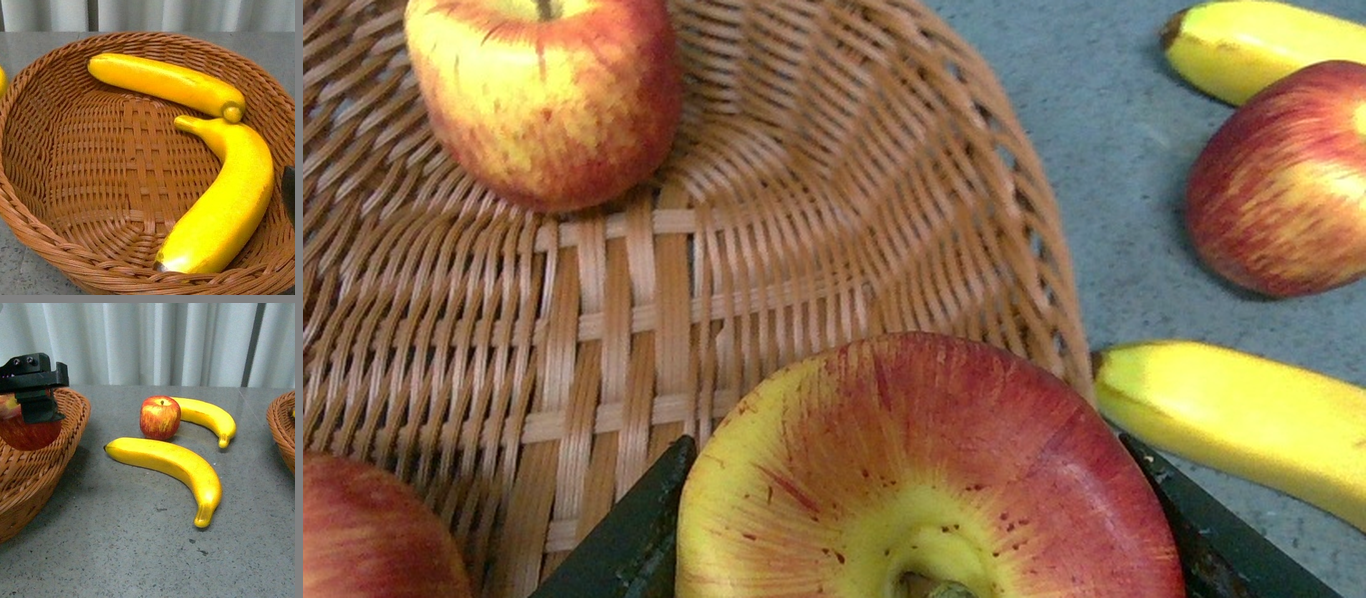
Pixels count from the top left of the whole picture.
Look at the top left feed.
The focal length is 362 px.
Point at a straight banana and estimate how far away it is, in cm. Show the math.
Pixel: (167, 82)
Opposite edges: (92, 57), (245, 107)
Span in pixels = √((245 - 92)² + (107 - 57)²) = 161 px
Physical span ≈ 17.4 cm
Depth = focal length · physical span / span in pixels = 362 · 17.4 / 161 = 39.1 cm
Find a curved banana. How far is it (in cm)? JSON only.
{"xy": [226, 196], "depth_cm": 24.1}
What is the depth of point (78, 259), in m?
0.182
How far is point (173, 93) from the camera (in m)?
0.383
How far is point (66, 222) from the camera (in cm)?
26.6
